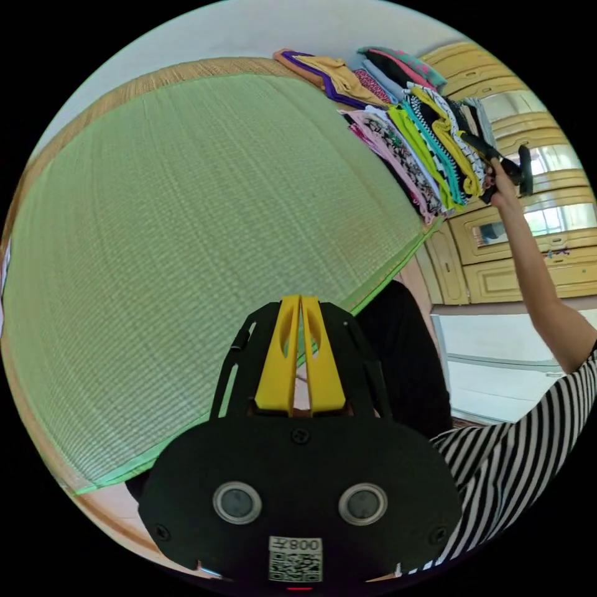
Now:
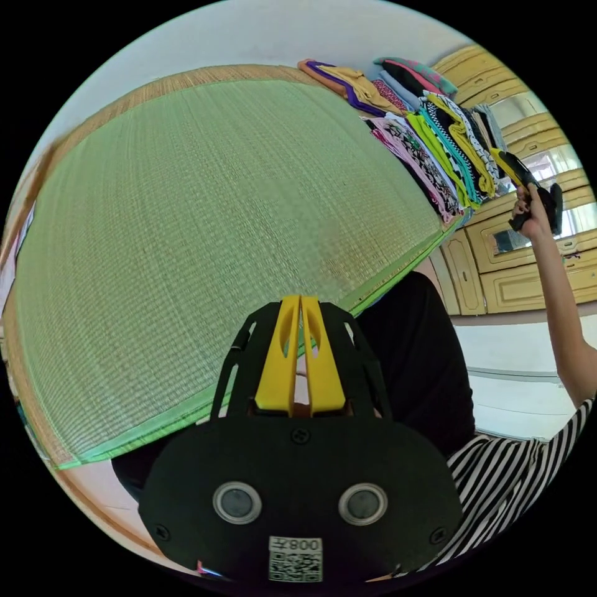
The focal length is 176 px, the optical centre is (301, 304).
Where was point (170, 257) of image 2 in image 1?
[136, 306]
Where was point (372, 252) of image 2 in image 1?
[343, 273]
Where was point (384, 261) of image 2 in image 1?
[356, 281]
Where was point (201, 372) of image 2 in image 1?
[185, 410]
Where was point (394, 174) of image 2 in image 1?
[373, 174]
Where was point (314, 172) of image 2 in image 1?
[280, 185]
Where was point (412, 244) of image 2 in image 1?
[389, 254]
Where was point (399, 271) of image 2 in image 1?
[373, 288]
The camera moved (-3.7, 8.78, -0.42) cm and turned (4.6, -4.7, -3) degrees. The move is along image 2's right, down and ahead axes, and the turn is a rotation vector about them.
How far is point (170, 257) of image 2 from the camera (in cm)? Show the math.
Match in image 1: (136, 306)
Lens distortion: too large to triangulate
Estimated depth ≈ 24.3 cm
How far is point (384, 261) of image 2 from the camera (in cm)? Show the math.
Match in image 1: (356, 281)
Lens distortion: too large to triangulate
Estimated depth ≈ 38.6 cm
